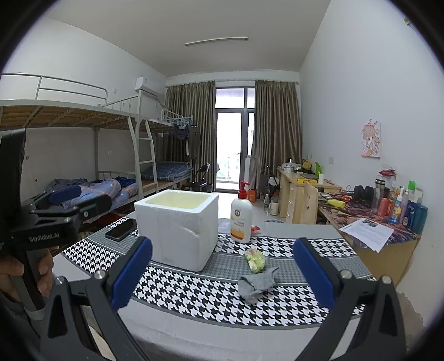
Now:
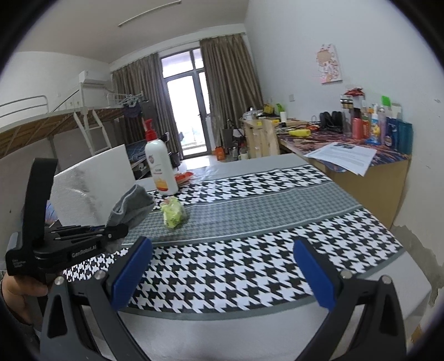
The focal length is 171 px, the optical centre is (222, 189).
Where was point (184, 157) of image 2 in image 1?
[216, 189]
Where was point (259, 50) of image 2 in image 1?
[309, 104]
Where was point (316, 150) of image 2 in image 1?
[348, 225]
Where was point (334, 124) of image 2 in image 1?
[365, 199]
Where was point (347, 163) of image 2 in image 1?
[369, 240]
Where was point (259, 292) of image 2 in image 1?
[315, 316]
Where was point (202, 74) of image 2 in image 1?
[252, 114]
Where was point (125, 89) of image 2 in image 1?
[176, 107]
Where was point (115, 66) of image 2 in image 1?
[171, 82]
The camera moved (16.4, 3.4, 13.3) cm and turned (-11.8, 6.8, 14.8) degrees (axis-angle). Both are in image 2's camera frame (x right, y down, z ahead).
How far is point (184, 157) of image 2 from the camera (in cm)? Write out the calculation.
In image 1: (216, 189)
Lens distortion: small
With the camera's turn undone = (216, 189) rotated by (11.8, -6.8, -14.8) degrees = (191, 158)
Parallax in x = 191 - 184 = 7 px, too small to triangulate
Depth ~ 388.3 cm
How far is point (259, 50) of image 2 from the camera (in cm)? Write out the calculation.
In image 1: (309, 104)
Lens distortion: too large to triangulate
Depth ~ 226.0 cm
